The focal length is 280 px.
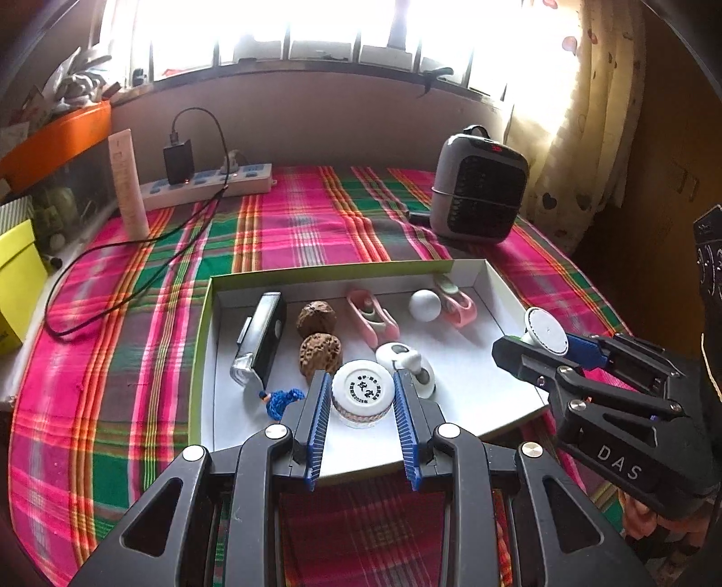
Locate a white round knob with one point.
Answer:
(408, 363)

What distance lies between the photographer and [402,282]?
23.9 centimetres

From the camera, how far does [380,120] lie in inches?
19.35

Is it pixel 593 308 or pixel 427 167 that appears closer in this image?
pixel 593 308

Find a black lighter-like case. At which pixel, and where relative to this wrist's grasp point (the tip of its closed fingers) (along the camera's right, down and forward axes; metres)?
[264,336], offset (-0.060, -0.016, 0.035)

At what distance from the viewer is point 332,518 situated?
0.12m

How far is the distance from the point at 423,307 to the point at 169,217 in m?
0.36

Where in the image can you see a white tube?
(128, 185)

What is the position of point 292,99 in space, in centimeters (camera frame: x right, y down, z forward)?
(-13.1, -39.8, 41.6)

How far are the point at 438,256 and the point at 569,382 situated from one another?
23.2 cm

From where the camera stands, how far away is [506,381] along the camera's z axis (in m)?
0.19

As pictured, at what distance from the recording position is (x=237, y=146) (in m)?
0.45

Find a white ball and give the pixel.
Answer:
(424,305)

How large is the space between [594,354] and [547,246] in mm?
346

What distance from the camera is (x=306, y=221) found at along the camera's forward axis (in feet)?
1.03

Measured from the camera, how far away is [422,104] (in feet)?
1.60

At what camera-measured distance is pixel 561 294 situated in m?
0.29

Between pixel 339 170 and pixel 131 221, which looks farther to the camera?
pixel 339 170

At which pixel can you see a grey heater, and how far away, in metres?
(478, 187), 0.277 metres

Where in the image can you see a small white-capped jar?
(362,391)

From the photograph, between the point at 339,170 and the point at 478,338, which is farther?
the point at 339,170

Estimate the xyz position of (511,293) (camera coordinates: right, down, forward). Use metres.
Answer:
(0.129, -0.011, 0.214)

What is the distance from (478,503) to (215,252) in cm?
29.9
